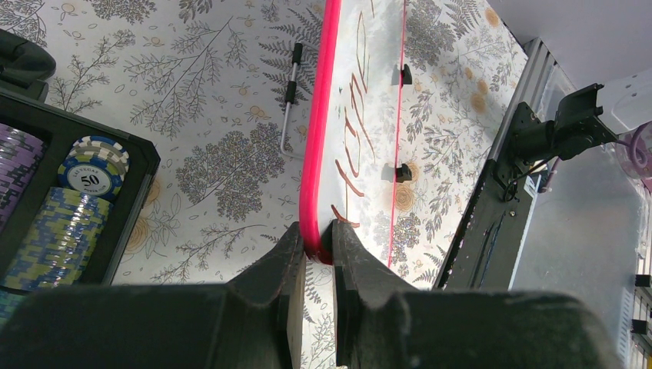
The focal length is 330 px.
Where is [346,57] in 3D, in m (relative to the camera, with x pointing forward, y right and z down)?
(0.151, 0.009, -0.060)

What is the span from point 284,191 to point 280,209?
0.021 m

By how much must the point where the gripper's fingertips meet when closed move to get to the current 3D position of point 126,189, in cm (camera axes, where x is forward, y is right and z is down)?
(10.2, -15.2, -1.8)

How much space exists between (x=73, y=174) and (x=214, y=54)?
0.192m

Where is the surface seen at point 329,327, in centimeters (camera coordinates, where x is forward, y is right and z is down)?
(36.4, 0.2, 15.4)

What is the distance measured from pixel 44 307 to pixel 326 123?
105 millimetres

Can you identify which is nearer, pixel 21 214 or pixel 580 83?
pixel 21 214

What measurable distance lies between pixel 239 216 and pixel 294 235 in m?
0.236

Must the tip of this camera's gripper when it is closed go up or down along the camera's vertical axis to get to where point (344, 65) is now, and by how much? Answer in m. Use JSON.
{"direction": "up", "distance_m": 0.075}

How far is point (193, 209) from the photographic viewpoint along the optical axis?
12.53 inches

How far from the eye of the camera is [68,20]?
0.297 m

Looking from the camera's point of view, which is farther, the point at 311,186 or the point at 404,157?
the point at 404,157

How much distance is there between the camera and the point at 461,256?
0.484 m

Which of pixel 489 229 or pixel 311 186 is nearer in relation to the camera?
pixel 311 186

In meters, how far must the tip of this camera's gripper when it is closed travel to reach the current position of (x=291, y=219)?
0.221

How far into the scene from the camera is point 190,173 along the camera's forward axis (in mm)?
323

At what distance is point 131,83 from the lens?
0.312 meters

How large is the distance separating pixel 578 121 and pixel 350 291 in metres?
0.560

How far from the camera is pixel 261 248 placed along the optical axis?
343 mm

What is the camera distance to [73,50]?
0.966 ft

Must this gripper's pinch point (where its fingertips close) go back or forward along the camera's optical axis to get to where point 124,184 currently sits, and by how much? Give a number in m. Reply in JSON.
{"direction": "forward", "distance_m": 0.102}

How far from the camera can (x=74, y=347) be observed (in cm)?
3.0

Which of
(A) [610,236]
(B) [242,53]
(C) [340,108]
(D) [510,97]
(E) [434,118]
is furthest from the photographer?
(A) [610,236]

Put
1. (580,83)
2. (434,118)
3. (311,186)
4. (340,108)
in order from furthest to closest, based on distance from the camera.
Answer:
(580,83) → (434,118) → (340,108) → (311,186)

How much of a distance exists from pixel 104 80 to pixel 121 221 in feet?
0.480

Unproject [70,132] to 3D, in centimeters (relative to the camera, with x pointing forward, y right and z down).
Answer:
(23.9, -18.8, -4.1)

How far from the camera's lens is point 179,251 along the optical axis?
1.003 ft
